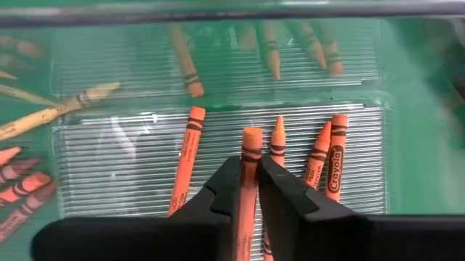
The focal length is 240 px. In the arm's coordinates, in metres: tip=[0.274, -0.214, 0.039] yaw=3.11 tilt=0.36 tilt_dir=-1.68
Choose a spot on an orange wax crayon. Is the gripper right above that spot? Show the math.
Orange wax crayon: at (248, 180)
Where the gripper would land: (245, 158)
Offset right in the picture ≈ -0.004 m
Offset up in the picture ≈ -0.004 m
Picture right, in the arm's axes = (cos(yaw), sin(yaw)) = (cos(3.11), sin(3.11)) = (-1.000, 0.032)
Picture up, in the arm's axes = (-sin(yaw), cos(yaw)) = (-0.032, -1.000)
Move = offset right × picture right + offset up × picture up = -0.004 × (-1.000, 0.032) + (-0.004) × (-0.032, -1.000) = (0.004, 0.004) m
Target = tip + move = (0.274, -0.214) + (0.004, 0.004) = (0.278, -0.210) m
Length of the move = √(0.004² + 0.004²) = 0.006 m
Lined up (within 0.02 m)? 0.006 < 0.02, so yes
